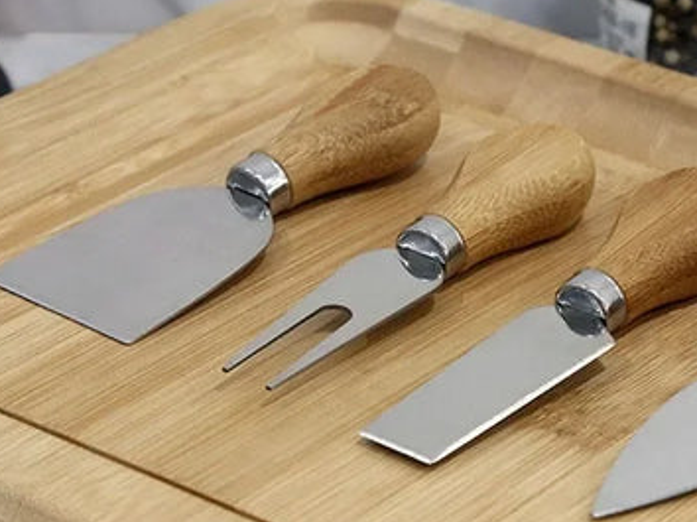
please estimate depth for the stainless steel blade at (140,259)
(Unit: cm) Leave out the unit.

72.6

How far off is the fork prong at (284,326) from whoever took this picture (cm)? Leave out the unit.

69.7

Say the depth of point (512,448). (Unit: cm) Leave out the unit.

66.9

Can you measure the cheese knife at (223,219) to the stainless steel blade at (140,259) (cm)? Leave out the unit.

2.4

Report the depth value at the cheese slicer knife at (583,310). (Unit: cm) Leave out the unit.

69.6

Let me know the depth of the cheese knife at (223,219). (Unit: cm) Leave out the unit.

73.8

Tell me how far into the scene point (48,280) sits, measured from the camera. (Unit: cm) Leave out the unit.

72.4

